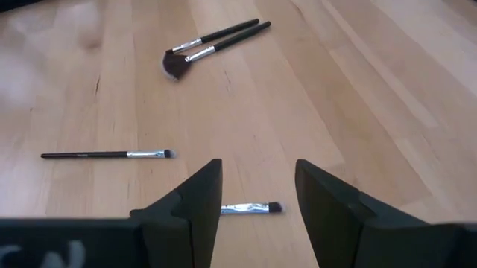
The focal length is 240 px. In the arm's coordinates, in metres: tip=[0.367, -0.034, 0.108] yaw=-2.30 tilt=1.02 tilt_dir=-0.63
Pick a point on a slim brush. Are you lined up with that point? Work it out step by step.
Slim brush: at (272, 208)
Where the gripper would land if lowered vertically: (273, 236)
Offset right in the picture ~ 0.001 m
Offset up in the picture ~ 0.021 m
Picture right, in the arm's axes = (cos(yaw), sin(yaw)) = (cos(-2.30), sin(-2.30)) = (-0.666, -0.746)
Picture up, in the arm's axes = (-sin(yaw), cos(yaw)) = (0.746, -0.666)
Move = offset right * picture right + offset up * picture up = 0.001 * (-0.666, -0.746) + 0.021 * (0.746, -0.666) = (0.015, -0.015) m
Target = tip + move = (0.367, -0.034) + (0.015, -0.015) = (0.382, -0.049) m
Distance to move = sqrt(0.015**2 + (-0.015)**2) = 0.021 m
Lined up (within 0.02 m)? 0.021 >= 0.02, so no
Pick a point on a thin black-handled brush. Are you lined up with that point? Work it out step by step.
Thin black-handled brush: at (176, 62)
Where the gripper would land if lowered vertically: (273, 236)
Offset right in the picture ~ -0.103 m
Offset up in the picture ~ 0.202 m
Picture right, in the arm's axes = (cos(yaw), sin(yaw)) = (cos(-2.30), sin(-2.30)) = (-0.666, -0.746)
Picture up, in the arm's axes = (-sin(yaw), cos(yaw)) = (0.746, -0.666)
Move = offset right * picture right + offset up * picture up = -0.103 * (-0.666, -0.746) + 0.202 * (0.746, -0.666) = (0.219, -0.058) m
Target = tip + move = (0.367, -0.034) + (0.219, -0.058) = (0.586, -0.092) m
Distance to move = sqrt(0.219**2 + (-0.058)**2) = 0.227 m
Lined up (within 0.02 m)? 0.227 >= 0.02, so no
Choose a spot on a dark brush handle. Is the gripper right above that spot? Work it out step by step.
Dark brush handle: at (256, 30)
Where the gripper would land if lowered vertically: (273, 236)
Offset right in the picture ~ -0.001 m
Offset up in the picture ~ 0.252 m
Picture right, in the arm's axes = (cos(yaw), sin(yaw)) = (cos(-2.30), sin(-2.30)) = (-0.666, -0.746)
Picture up, in the arm's axes = (-sin(yaw), cos(yaw)) = (0.746, -0.666)
Move = offset right * picture right + offset up * picture up = -0.001 * (-0.666, -0.746) + 0.252 * (0.746, -0.666) = (0.189, -0.167) m
Target = tip + move = (0.367, -0.034) + (0.189, -0.167) = (0.556, -0.201) m
Distance to move = sqrt(0.189**2 + (-0.167)**2) = 0.252 m
Lined up (within 0.02 m)? 0.252 >= 0.02, so no
